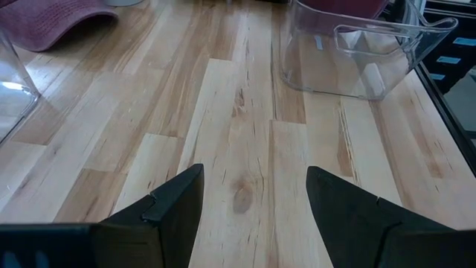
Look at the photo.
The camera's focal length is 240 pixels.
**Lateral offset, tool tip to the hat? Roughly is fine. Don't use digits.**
left twenty-seven centimetres

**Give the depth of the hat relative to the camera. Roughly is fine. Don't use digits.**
thirty centimetres

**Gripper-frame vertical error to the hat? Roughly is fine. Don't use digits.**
up nine centimetres

